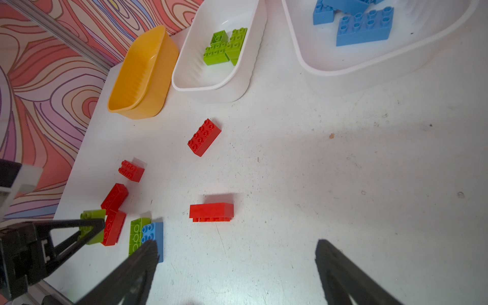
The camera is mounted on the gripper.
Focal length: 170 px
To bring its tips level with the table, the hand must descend 15.9 cm.
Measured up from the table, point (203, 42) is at 3.0 cm.
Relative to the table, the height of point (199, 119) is 0.0 cm.
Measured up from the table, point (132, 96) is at 1.6 cm.
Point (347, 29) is 2.3 cm above the table.
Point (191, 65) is 3.5 cm above the table.
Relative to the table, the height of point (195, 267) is 0.0 cm.
